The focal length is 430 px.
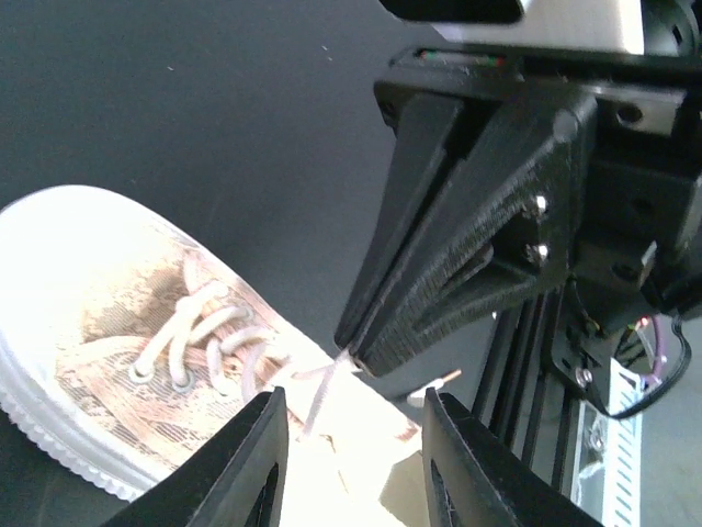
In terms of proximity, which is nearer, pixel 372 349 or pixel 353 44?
pixel 372 349

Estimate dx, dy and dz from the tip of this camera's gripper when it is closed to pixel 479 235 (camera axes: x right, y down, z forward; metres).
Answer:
(0.031, -0.041, 0.011)

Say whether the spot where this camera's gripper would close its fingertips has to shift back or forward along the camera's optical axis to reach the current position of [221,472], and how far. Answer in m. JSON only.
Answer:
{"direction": "back", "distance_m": 0.037}

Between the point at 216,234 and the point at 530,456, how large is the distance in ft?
0.847

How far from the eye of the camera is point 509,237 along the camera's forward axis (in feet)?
0.418

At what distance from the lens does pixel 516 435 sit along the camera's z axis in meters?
0.302

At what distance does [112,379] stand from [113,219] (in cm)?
6.6

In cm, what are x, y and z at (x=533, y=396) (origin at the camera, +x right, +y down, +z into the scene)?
(13.9, 9.9, 32.9)

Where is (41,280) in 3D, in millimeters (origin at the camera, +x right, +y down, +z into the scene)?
(-113, 5, 155)

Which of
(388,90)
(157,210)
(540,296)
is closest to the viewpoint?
(388,90)

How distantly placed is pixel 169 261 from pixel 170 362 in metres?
0.048

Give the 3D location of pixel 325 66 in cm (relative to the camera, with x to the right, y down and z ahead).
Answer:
(-2.4, -18.4, 39.5)

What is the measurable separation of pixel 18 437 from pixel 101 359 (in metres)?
0.057

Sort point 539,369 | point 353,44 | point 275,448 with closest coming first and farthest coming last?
point 275,448 < point 539,369 < point 353,44

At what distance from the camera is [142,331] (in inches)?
7.12

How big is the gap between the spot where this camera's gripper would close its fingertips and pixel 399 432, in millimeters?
90

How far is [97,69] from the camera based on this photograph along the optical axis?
0.268 m

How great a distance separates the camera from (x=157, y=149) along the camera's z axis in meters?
0.263

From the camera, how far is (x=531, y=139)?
102mm

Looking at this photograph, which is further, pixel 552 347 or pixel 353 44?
pixel 353 44

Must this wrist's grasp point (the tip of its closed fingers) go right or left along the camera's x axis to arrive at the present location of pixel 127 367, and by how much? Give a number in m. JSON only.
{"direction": "left", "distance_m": 0.083}

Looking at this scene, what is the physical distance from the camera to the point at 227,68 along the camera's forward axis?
0.327 meters

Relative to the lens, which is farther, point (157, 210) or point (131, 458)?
point (157, 210)

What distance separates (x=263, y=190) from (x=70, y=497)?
19.5 cm

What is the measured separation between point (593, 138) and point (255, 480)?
0.370ft

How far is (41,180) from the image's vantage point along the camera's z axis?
220 mm

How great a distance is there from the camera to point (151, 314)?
18.6 cm
